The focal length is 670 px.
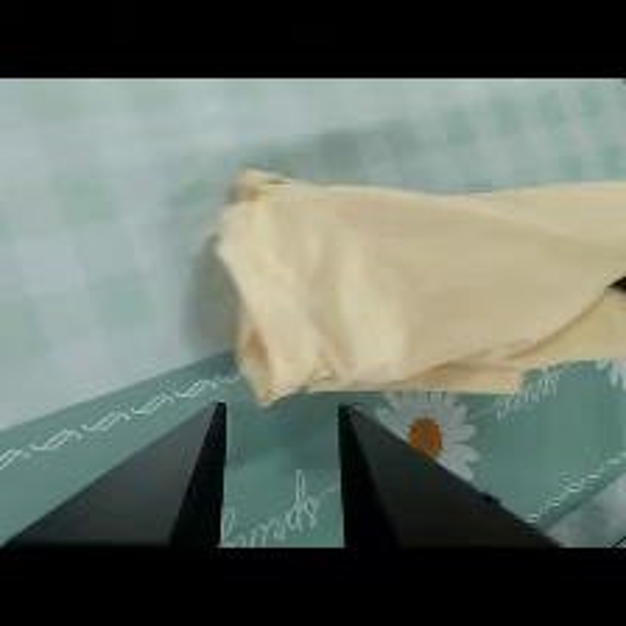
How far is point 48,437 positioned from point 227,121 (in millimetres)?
285

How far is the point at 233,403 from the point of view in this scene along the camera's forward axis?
0.505 m

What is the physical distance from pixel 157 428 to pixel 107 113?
23.6 centimetres

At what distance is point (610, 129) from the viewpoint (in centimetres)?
81.8

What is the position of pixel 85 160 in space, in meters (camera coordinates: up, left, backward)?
(0.118, 0.148, -0.483)

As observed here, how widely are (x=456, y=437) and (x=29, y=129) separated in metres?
0.431

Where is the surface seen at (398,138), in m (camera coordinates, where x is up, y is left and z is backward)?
(0.177, -0.102, -0.639)

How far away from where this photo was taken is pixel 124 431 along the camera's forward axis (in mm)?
461

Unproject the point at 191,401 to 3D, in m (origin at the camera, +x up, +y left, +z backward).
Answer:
(-0.056, 0.073, -0.489)

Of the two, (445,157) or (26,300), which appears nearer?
(26,300)

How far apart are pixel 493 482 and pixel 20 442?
16.11 inches

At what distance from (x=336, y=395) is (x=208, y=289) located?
13.7 cm

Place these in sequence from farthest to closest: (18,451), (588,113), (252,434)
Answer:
(588,113)
(252,434)
(18,451)

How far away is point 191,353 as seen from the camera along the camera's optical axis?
0.496 meters

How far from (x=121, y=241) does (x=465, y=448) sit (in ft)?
1.149

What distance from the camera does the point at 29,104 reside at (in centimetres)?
47.1

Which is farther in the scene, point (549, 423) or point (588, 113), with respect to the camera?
point (588, 113)

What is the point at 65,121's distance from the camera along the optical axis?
0.482 meters

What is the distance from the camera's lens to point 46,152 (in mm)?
471

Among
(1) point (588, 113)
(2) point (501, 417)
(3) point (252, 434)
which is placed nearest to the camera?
(3) point (252, 434)

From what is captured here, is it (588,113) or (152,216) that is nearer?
(152,216)

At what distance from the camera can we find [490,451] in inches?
24.49

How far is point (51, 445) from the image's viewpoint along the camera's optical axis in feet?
1.430
